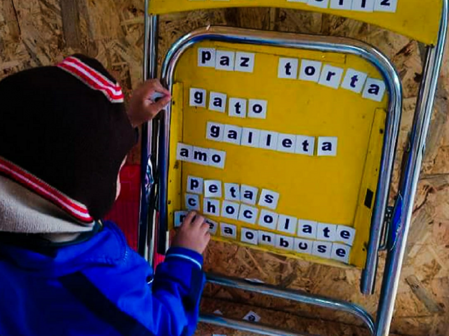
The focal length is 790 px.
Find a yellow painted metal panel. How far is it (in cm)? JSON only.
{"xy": [287, 117], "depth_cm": 132.1}
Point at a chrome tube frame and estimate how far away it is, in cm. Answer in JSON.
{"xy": [302, 45], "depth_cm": 125.3}
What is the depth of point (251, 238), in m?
1.441
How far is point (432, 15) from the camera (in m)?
1.191
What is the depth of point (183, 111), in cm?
138.9
